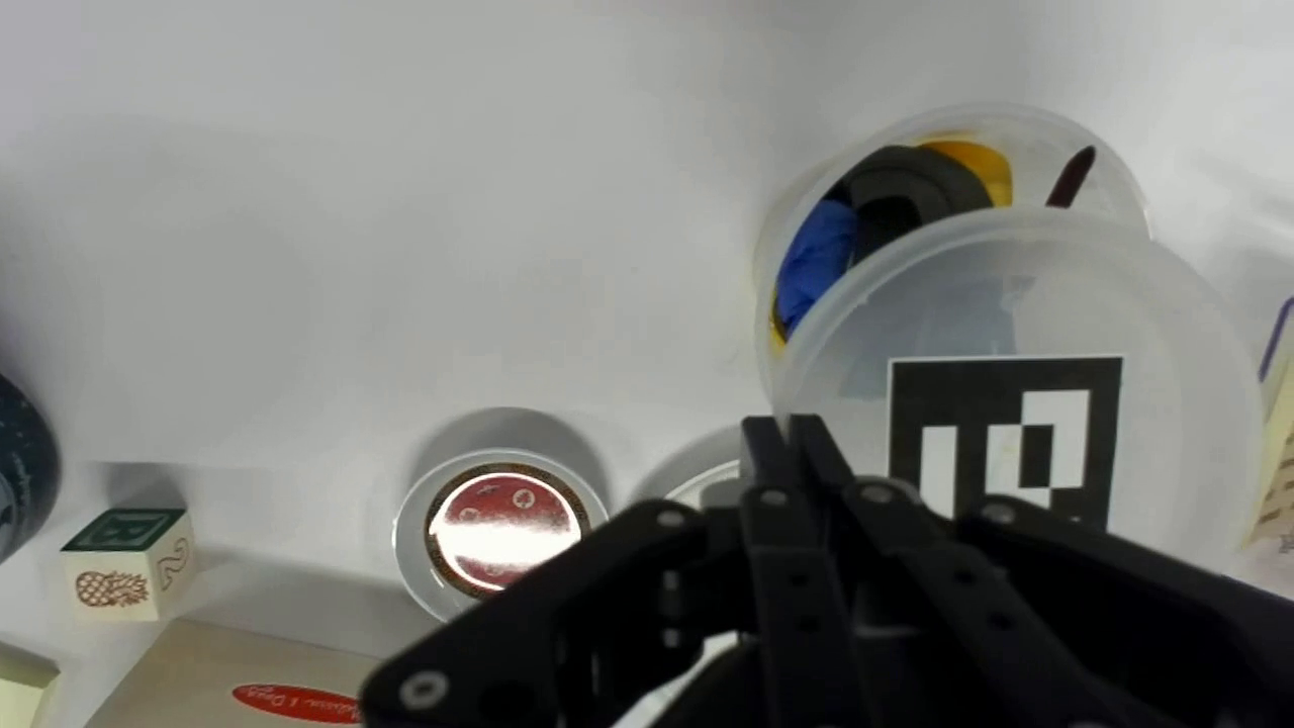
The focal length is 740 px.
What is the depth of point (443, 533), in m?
0.301
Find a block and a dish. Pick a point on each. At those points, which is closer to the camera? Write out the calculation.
Block: pixel (125, 560), depth ≈ 26.5 cm
Dish: pixel (411, 546), depth ≈ 30.0 cm
Depths: 26.5 < 30.0
Closer: block
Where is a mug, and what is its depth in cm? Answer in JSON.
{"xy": [20, 474], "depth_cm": 26.4}
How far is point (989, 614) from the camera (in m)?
0.090
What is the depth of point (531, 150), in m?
0.260
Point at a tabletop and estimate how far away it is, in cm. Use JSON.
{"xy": [354, 253], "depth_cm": 26.8}
